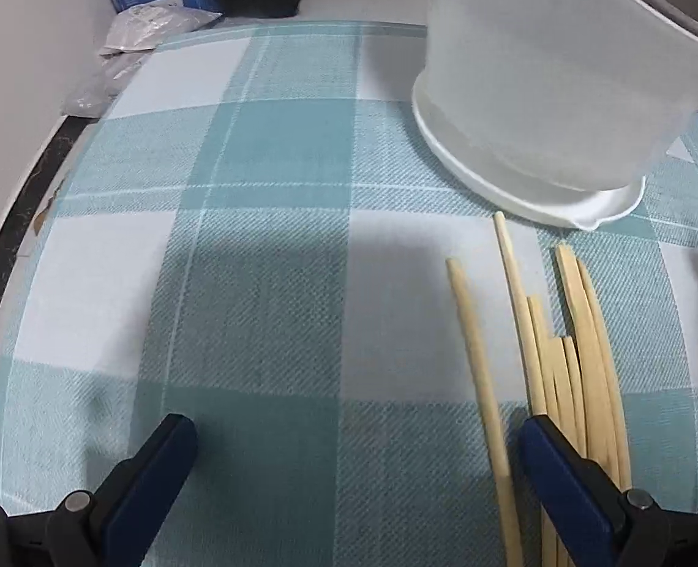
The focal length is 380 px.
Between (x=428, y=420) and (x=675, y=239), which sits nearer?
(x=428, y=420)

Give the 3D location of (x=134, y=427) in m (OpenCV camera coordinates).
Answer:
(-0.074, 0.047, 0.107)

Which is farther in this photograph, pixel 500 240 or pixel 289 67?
pixel 289 67

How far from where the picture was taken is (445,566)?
8.7 centimetres

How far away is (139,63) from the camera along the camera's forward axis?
72.0 centimetres

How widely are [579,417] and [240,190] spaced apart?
0.501ft

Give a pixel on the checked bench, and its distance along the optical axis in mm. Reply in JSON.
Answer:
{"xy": [266, 265], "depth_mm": 132}

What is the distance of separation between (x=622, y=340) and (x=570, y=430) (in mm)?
44

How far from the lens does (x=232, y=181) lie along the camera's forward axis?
0.490ft

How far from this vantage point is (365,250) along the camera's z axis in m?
0.13

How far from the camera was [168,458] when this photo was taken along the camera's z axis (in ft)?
0.27

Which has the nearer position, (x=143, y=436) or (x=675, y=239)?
(x=143, y=436)

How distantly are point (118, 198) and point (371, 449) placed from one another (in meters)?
0.15

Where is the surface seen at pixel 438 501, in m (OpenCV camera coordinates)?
(0.027, 0.065, 0.097)

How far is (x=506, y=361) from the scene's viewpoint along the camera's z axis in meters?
0.12

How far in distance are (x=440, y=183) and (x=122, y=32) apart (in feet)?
3.65

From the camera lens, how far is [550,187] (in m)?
0.12

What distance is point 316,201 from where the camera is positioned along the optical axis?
0.472 ft
